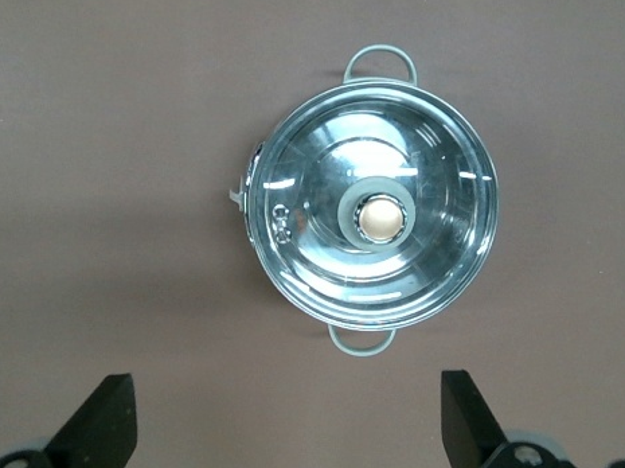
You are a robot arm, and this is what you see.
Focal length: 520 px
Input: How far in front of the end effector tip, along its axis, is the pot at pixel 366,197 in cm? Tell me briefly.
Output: Around 29.4 centimeters forward.
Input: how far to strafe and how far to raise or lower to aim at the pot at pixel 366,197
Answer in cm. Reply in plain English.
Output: Needs 5.1 centimeters to the right and 2.1 centimeters up to point at the pot at pixel 366,197.
